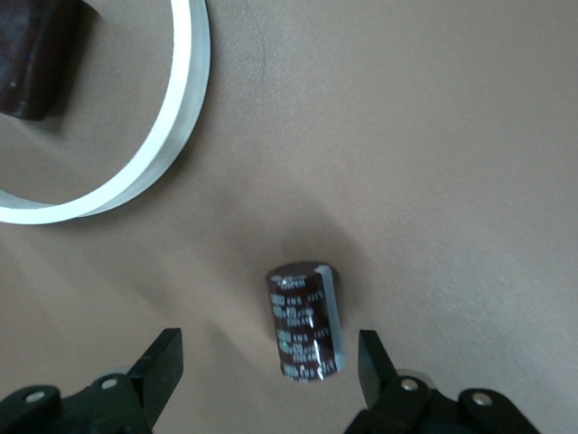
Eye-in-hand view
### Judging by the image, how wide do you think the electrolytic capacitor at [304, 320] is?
I'd say 2.8 cm.

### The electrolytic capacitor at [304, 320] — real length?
That's around 5.2 cm.

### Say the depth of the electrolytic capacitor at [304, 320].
Looks like 15.0 cm.

